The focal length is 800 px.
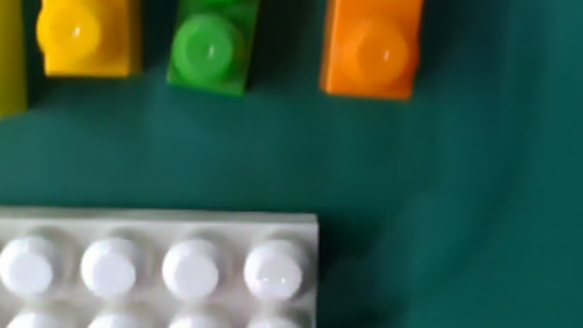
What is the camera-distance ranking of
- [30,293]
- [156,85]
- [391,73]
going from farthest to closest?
[156,85] > [30,293] > [391,73]

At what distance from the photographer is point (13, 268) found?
0.30 m

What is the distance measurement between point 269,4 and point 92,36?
0.09 m

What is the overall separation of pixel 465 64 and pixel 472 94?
0.01 metres

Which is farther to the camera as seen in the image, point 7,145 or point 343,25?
point 7,145

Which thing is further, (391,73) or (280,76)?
(280,76)

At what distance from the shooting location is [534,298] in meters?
0.36

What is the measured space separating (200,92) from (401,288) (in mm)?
123

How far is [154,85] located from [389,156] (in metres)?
0.10

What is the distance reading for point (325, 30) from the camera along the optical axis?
328 millimetres

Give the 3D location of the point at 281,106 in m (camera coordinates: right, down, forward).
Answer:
(-0.004, -0.024, 0.338)

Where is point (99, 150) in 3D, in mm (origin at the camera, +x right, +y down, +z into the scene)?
(-82, -6, 337)

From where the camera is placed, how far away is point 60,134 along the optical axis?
336 millimetres

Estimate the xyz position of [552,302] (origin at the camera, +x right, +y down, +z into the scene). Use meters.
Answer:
(0.114, 0.061, 0.356)

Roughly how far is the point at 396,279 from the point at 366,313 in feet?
0.07

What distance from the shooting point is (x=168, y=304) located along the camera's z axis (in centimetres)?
31.5

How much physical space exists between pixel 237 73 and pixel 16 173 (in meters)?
0.11

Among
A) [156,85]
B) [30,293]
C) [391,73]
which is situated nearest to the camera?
[391,73]

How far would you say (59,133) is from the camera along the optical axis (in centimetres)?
33.5

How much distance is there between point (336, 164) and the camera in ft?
1.12

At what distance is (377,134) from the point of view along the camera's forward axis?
0.34 m

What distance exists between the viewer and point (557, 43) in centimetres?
33.8
